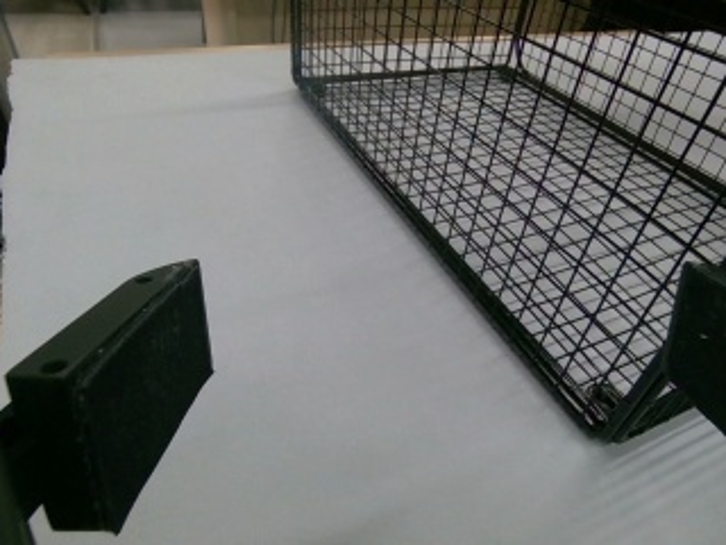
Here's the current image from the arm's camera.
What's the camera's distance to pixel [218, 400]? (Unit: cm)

17.0 cm

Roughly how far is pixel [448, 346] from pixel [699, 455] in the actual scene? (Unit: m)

0.094 m

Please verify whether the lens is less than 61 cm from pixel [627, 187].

Yes

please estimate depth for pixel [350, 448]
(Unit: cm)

15.9 cm

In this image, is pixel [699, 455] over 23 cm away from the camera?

No

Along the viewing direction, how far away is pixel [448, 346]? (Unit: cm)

19.4 cm

